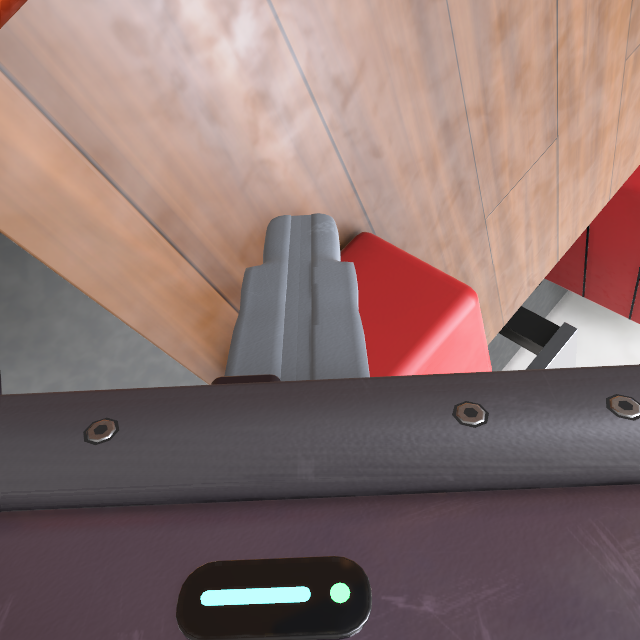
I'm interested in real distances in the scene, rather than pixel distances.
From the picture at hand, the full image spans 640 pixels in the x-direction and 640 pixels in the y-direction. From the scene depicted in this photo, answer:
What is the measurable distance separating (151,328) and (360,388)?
1.048ft

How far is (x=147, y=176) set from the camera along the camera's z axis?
314mm

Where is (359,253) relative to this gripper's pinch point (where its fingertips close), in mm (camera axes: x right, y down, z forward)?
(38, -33, 288)

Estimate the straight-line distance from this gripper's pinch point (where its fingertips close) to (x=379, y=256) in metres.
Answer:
0.285

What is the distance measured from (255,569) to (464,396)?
0.037 meters

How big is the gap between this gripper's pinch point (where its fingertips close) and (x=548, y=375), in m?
0.098

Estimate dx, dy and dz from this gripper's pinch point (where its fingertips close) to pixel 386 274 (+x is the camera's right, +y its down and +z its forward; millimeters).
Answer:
(59, -14, 266)

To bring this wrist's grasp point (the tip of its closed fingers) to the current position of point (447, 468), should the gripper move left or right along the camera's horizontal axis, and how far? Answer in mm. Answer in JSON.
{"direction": "right", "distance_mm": 21}

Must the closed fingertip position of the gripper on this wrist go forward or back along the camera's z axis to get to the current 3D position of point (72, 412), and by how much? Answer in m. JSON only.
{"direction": "back", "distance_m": 0.086}

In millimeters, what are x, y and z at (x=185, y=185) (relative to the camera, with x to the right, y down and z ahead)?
(-85, -85, 334)

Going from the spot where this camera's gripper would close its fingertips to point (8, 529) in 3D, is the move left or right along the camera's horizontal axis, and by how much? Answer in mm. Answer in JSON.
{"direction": "left", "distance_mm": 30}

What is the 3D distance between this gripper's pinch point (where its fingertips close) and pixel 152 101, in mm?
187

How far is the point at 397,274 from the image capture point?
0.425m

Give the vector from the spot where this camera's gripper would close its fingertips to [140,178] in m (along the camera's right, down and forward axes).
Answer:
(-0.101, -0.060, 0.150)

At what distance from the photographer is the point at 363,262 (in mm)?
443

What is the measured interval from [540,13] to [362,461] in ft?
1.838

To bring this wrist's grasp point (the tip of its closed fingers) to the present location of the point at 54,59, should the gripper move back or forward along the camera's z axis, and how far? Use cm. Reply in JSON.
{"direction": "forward", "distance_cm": 9.2}

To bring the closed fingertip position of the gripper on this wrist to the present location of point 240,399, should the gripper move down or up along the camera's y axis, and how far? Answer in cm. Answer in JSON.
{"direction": "down", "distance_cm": 3.5}

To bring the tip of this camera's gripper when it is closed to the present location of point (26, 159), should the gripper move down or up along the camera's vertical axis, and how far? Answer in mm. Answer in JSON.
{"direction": "up", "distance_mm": 58}

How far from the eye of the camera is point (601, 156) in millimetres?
755
